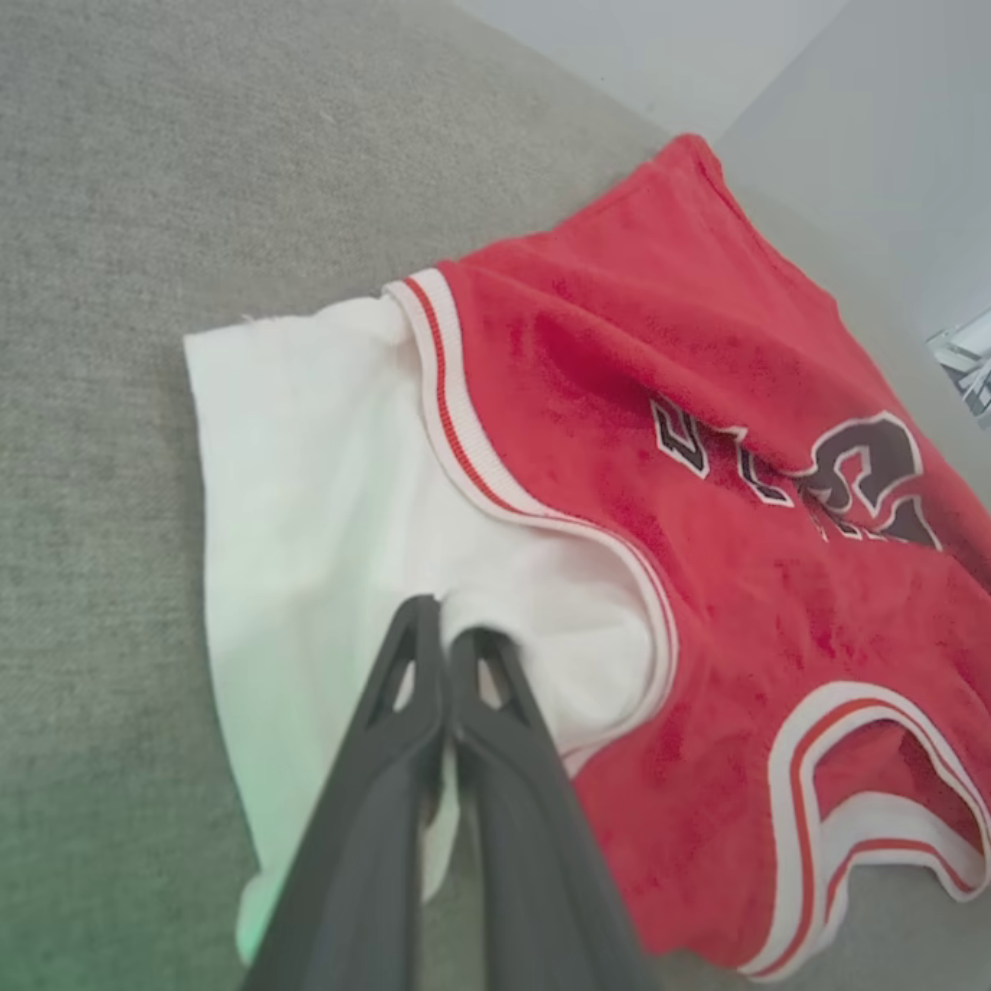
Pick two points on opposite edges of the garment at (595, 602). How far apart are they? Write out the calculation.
Physical size ≈ 18.4 cm
Edges: (474, 255), (721, 964)
Size in pixels = √((721 − 474)² + (964 − 255)²) = 751 px
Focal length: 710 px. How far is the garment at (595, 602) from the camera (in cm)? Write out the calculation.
Depth = focal length × physical size ÷ size in pixels = 710 × 18.4 ÷ 751 = 17.4 cm
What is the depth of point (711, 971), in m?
0.16
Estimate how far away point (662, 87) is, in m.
0.61
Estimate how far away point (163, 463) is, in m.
0.13
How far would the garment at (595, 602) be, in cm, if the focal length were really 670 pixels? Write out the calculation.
Depth = focal length × physical size ÷ size in pixels = 670 × 18.4 ÷ 751 = 16.4 cm
